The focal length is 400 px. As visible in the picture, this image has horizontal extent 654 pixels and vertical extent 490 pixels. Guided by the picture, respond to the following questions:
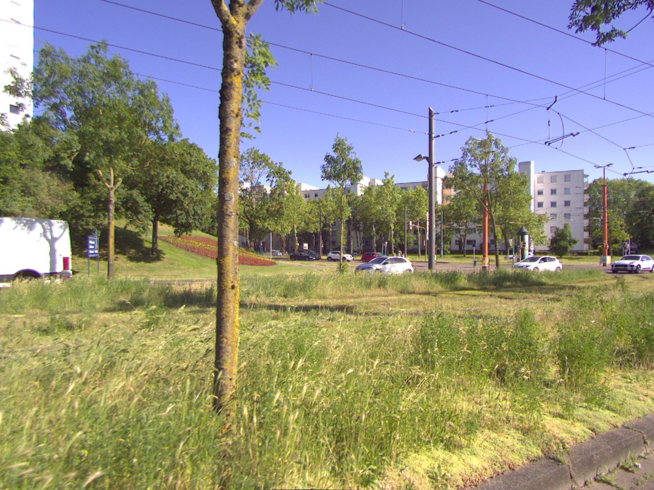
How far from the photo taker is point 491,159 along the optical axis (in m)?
21.9

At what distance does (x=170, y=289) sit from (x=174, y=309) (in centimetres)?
204

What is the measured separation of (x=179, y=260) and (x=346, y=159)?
1615 centimetres

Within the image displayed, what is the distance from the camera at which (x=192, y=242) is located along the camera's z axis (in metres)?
33.0

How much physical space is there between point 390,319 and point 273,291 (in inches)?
178

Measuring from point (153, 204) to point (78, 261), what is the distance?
13.0 metres

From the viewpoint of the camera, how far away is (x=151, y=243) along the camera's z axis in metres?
27.7

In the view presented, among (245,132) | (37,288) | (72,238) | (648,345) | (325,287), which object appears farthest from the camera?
(72,238)

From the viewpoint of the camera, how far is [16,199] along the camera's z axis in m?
25.6

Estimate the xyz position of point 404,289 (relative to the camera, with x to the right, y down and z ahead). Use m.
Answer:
(2.39, 1.33, 12.59)

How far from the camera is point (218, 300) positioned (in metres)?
9.61

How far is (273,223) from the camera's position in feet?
138

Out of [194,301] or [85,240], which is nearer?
[194,301]

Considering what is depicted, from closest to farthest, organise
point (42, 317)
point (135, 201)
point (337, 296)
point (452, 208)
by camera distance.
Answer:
point (42, 317) → point (337, 296) → point (135, 201) → point (452, 208)

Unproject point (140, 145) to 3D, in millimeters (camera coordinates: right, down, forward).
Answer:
(-6169, -3142, 13048)

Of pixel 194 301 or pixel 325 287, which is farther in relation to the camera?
pixel 325 287

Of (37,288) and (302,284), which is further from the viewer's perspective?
(302,284)

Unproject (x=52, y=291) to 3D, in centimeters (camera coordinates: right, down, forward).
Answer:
(-602, 99, 856)

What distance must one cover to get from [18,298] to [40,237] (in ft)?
21.0

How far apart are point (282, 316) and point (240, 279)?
5.75m

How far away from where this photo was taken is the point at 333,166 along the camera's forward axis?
1659 cm

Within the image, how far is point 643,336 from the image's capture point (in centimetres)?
492

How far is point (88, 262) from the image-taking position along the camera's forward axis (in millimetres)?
14001
